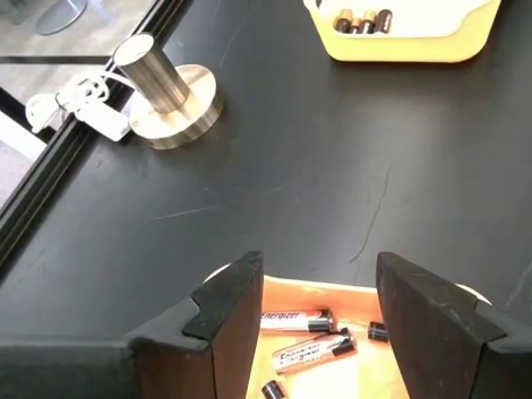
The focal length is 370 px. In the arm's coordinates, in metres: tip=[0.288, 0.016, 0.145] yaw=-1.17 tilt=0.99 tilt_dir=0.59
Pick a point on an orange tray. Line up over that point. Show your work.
Orange tray: at (358, 380)
Where the gripper would land: (369, 371)
Gap right in the image ~ -0.007 m
Gap up in the image ~ -0.004 m
Image right, in the arm's axes = (cos(yaw), sin(yaw)) = (cos(-1.17), sin(-1.17)) = (0.390, -0.921)
Image up, in the arm's axes = (-sin(yaw), cos(yaw)) = (0.921, 0.390)
Move = gap right * image right + gap up * image up = -0.007 * (0.390, -0.921) + (-0.004) * (0.921, 0.390) = (-0.006, 0.005) m
New position = tip + move = (0.288, 0.016) + (-0.006, 0.005) = (0.282, 0.021) m
Length of the move = sqrt((-0.006)**2 + 0.005**2) = 0.008 m
Already lined up (within 0.02 m)? 0.008 < 0.02, so yes
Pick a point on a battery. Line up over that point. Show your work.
Battery: at (320, 349)
Where the gripper would land: (369, 371)
Gap right in the image ~ -0.027 m
Gap up in the image ~ 0.013 m
Image right, in the arm's axes = (cos(yaw), sin(yaw)) = (cos(-1.17), sin(-1.17)) = (0.390, -0.921)
Image up, in the arm's axes = (-sin(yaw), cos(yaw)) = (0.921, 0.390)
Move = gap right * image right + gap up * image up = -0.027 * (0.390, -0.921) + 0.013 * (0.921, 0.390) = (0.001, 0.030) m
New position = tip + move = (0.288, 0.016) + (0.001, 0.030) = (0.289, 0.046) m
Length of the move = sqrt(0.001**2 + 0.030**2) = 0.030 m
Already lined up (within 0.02 m)? 0.030 >= 0.02, so no
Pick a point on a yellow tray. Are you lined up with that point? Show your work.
Yellow tray: at (454, 32)
Where the gripper would land: (369, 371)
Gap right in the image ~ 0.113 m
Gap up in the image ~ 0.267 m
Image right, in the arm's axes = (cos(yaw), sin(yaw)) = (cos(-1.17), sin(-1.17)) = (0.390, -0.921)
Image up, in the arm's axes = (-sin(yaw), cos(yaw)) = (0.921, 0.390)
Move = gap right * image right + gap up * image up = 0.113 * (0.390, -0.921) + 0.267 * (0.921, 0.390) = (0.290, 0.000) m
New position = tip + move = (0.288, 0.016) + (0.290, 0.000) = (0.578, 0.016) m
Length of the move = sqrt(0.290**2 + 0.000**2) = 0.290 m
Lined up (within 0.02 m)? 0.290 >= 0.02, so no
